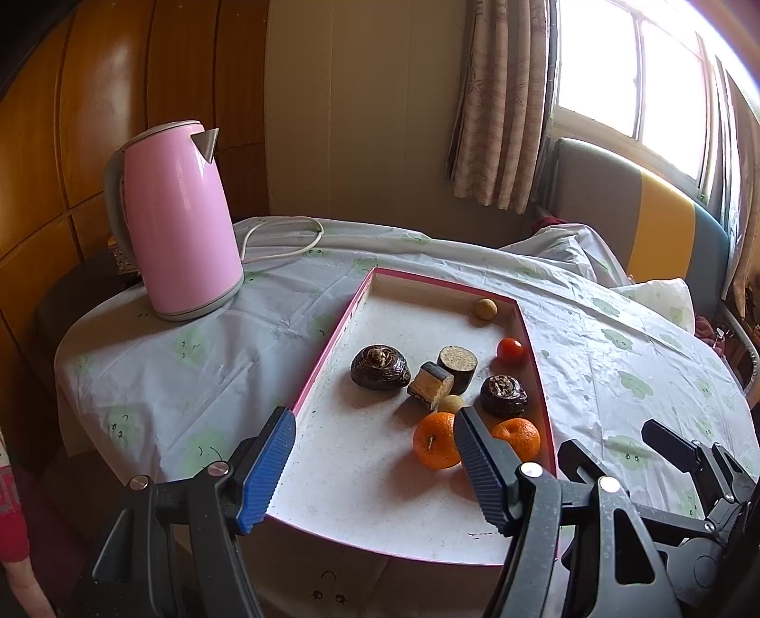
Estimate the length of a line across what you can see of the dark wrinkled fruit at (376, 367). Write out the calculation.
Physical size ≈ 4.6 cm
Edge pixels: (350, 367), (407, 367)
Size in the image = 407 - 350 = 57 px
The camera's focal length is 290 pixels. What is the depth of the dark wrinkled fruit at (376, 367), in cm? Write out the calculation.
Depth = focal length × physical size / size in the image = 290 × 4.6 / 57 = 23.4 cm
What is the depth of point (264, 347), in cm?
27.7
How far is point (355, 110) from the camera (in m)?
1.098
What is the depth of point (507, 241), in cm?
119.2
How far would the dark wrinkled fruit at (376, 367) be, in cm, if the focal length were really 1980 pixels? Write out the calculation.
Depth = focal length × physical size / size in the image = 1980 × 4.6 / 57 = 159.8 cm
